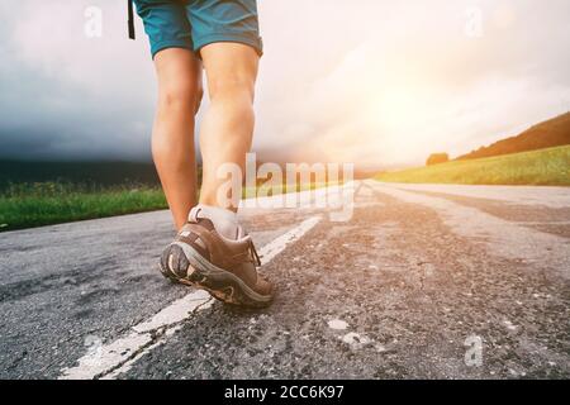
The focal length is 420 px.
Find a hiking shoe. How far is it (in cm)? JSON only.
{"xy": [217, 263], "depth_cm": 80.3}
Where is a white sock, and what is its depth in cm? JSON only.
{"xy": [219, 220], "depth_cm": 84.1}
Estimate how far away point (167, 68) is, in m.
1.087
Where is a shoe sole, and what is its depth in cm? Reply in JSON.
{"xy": [208, 277], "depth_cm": 79.3}
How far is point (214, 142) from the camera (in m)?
0.893
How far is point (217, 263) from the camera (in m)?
0.803
